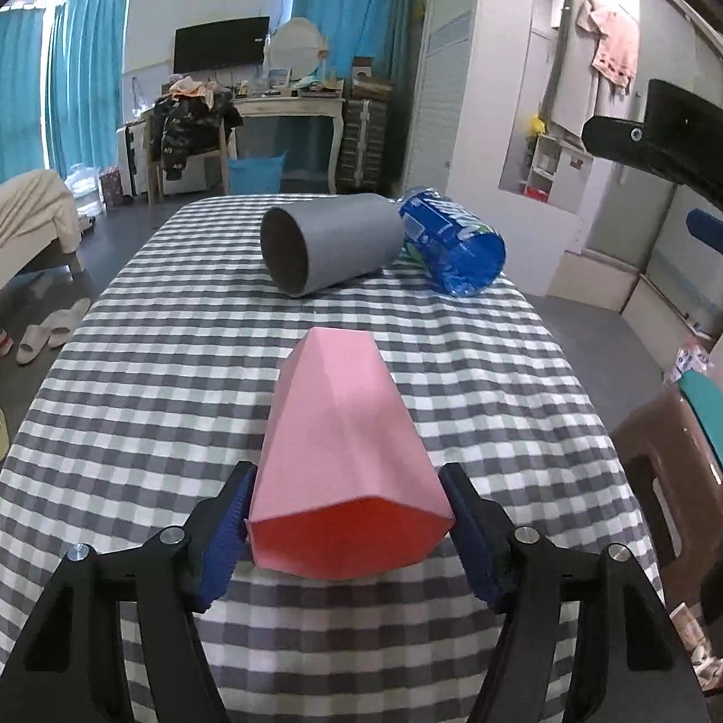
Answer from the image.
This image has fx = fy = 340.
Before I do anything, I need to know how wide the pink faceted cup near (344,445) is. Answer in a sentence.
The estimated width of the pink faceted cup near (344,445) is 54 mm.
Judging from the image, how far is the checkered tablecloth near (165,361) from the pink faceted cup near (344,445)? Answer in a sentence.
The distance from the checkered tablecloth to the pink faceted cup near (344,445) is 155 mm.
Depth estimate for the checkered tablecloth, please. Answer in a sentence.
The distance between the camera and the checkered tablecloth comes out to 197 mm.
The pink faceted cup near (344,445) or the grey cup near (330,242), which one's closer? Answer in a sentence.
Of the grey cup near (330,242) and the pink faceted cup near (344,445), the camera is closer to the pink faceted cup.
